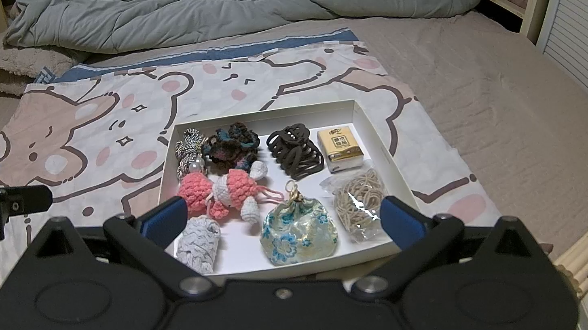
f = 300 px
<question>Please identify which of the dark scrunchie @ 292,147 and the pink crochet toy @ 235,189 is nearest the camera. Tell me briefly.</question>
<answer>I'd say the pink crochet toy.</answer>
<question>Which is the closer of the two, the white shallow box @ 240,257 or the small yellow box @ 341,149? Tell me briefly.</question>
<answer>The white shallow box is nearer.</answer>
<question>The dark scrunchie @ 292,147 width in mm? No need to be exact. Tell me briefly.</question>
<answer>60 mm, roughly.</answer>
